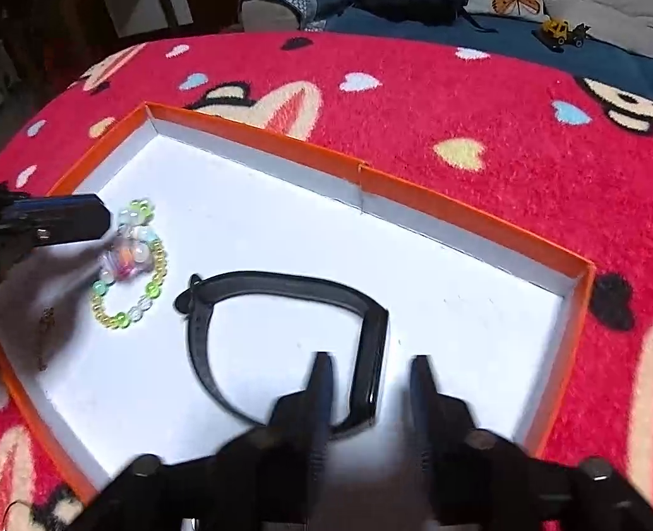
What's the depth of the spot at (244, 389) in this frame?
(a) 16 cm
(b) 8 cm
a
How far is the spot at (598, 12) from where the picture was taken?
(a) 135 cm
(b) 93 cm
b
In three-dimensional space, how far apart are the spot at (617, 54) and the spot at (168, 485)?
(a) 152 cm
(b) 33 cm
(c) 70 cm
a
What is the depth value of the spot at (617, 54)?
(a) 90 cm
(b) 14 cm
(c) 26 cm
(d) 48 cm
a
